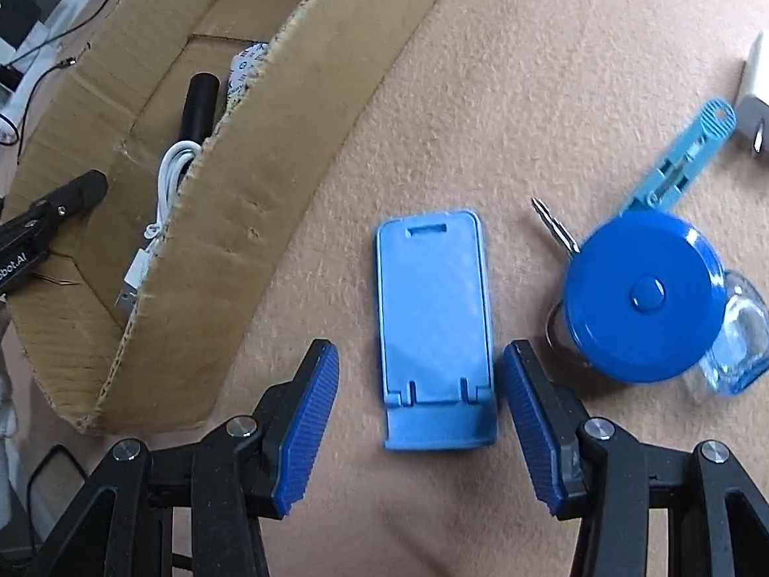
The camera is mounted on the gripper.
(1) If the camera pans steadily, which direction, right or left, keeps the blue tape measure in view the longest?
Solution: Right
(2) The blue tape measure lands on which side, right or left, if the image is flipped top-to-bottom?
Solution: Right
